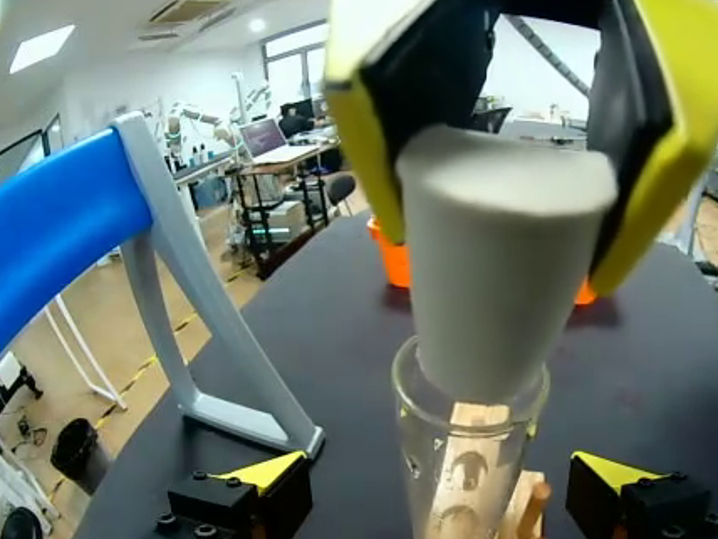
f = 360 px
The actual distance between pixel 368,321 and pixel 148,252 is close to 254mm.
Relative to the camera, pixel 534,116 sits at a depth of 3069mm.
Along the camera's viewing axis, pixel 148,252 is 229mm out.
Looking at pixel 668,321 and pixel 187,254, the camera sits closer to pixel 187,254.
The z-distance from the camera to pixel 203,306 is 207mm.
